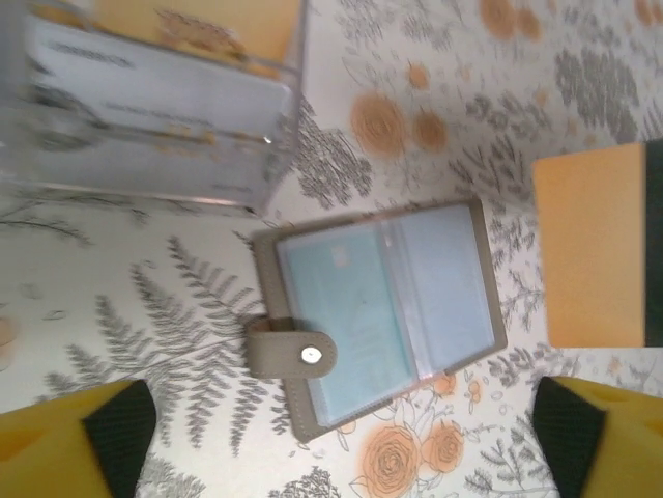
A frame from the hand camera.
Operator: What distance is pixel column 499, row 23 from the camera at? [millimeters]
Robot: 323 millimeters
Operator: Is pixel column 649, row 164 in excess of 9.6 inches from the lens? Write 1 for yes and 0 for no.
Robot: 0
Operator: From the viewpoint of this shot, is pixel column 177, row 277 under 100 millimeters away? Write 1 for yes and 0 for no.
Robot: 0
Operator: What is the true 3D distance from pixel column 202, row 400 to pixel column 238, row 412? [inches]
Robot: 0.7 inches
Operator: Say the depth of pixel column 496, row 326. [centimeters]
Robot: 26.7 centimeters
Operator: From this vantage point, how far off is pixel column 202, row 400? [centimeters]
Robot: 17.8 centimeters
